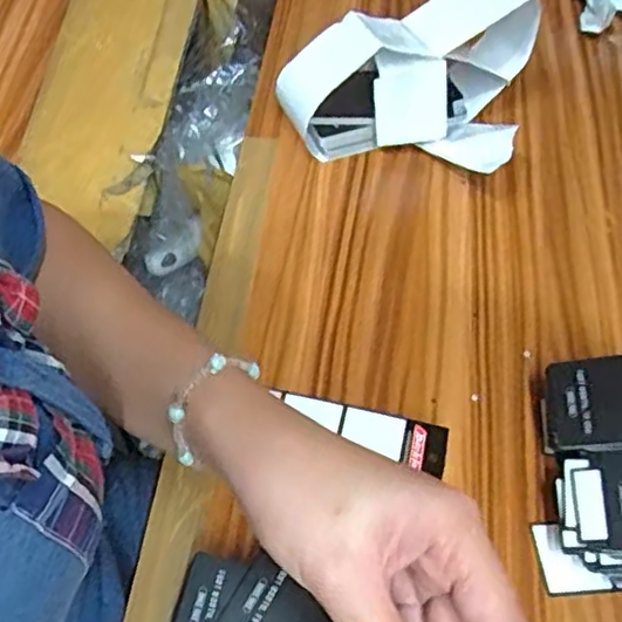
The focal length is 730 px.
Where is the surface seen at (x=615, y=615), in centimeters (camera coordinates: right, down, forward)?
(14.6, 14.8, 36.0)

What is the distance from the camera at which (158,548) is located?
368 mm

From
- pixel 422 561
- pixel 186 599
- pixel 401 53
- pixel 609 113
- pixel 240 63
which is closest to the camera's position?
pixel 422 561

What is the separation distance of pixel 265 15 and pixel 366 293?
1.056 feet

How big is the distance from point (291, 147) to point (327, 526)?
1.160ft

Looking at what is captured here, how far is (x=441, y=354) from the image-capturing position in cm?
44.2

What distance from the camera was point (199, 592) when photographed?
322mm

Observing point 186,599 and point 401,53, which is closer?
point 186,599

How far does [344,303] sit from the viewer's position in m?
0.469

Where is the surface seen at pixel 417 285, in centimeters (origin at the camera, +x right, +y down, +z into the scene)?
(6.5, -1.4, 47.2)

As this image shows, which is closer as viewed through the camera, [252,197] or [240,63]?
[252,197]

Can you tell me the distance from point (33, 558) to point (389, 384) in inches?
10.06

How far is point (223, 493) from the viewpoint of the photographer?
381mm

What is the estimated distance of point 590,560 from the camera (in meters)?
0.359

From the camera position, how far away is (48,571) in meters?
0.220

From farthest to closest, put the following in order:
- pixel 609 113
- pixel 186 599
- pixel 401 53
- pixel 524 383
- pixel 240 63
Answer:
pixel 240 63 → pixel 609 113 → pixel 401 53 → pixel 524 383 → pixel 186 599

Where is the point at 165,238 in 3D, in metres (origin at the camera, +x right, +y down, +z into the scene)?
(-0.118, -0.057, 0.588)

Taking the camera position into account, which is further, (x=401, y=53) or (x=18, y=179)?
(x=401, y=53)

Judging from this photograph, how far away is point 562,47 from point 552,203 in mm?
163

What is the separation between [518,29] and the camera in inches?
20.27

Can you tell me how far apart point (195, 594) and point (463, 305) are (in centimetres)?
24.0

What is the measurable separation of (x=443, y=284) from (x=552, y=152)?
14.9 centimetres

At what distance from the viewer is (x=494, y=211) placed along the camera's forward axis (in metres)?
0.513
